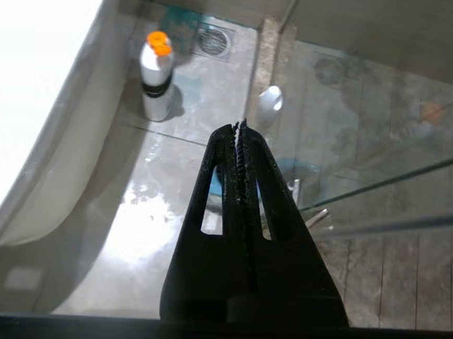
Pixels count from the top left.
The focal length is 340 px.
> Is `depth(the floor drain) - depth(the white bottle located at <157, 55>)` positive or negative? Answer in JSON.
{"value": "positive"}
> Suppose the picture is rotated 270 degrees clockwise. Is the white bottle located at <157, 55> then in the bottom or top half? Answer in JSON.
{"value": "bottom"}
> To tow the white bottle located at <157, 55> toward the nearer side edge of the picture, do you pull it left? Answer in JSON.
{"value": "yes"}
